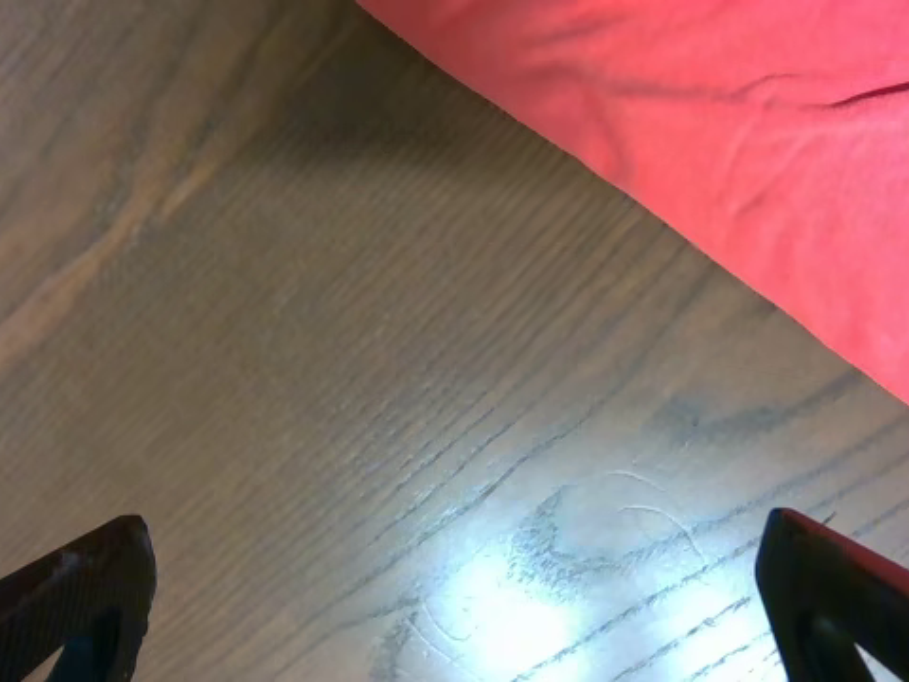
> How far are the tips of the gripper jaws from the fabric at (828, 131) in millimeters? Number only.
205
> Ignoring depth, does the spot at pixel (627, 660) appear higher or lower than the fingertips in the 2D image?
lower
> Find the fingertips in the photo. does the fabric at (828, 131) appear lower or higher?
higher
